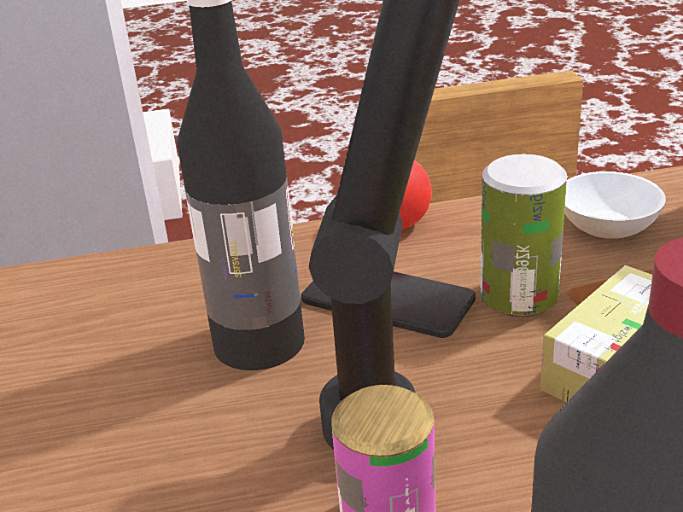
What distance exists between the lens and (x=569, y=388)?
0.650 metres

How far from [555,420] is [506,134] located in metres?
1.811

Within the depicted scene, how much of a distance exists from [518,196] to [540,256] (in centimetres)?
5.9

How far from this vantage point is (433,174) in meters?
2.070

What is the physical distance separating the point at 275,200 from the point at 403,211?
0.224 meters

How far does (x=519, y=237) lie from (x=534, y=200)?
35 millimetres

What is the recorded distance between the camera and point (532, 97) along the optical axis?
2016mm

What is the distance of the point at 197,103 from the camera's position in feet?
2.032

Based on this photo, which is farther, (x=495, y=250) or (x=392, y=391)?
(x=495, y=250)

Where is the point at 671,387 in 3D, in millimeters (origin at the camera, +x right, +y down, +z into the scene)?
(91, 36, 249)

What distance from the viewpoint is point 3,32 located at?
68.49 inches

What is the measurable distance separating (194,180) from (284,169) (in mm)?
67

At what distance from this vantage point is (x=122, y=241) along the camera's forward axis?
6.604 feet

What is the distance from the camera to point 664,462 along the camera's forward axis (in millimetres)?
250

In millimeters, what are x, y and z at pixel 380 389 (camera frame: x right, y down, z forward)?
(21, 71, 481)

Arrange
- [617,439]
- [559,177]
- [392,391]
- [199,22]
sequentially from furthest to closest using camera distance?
[559,177], [199,22], [392,391], [617,439]

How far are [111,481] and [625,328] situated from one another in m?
0.377

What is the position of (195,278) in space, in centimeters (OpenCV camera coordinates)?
(-13.5, 2.1, 83.8)

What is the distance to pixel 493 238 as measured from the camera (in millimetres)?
723

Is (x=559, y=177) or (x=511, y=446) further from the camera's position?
(x=559, y=177)

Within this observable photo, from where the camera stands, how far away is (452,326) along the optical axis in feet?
2.415

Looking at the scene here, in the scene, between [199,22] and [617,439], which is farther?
[199,22]

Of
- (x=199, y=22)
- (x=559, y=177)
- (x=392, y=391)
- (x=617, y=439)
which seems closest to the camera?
(x=617, y=439)
